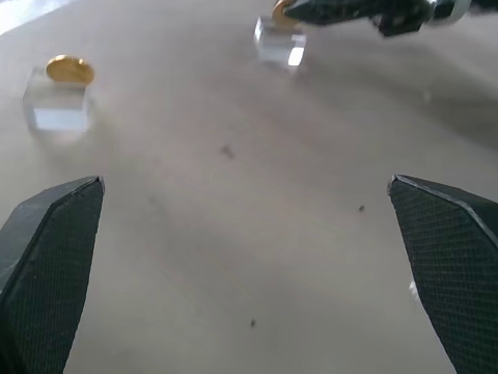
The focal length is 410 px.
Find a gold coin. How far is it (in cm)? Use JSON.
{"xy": [62, 69], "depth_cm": 22.1}
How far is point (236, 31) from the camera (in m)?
0.294
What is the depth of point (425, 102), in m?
0.267
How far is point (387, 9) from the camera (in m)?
0.273
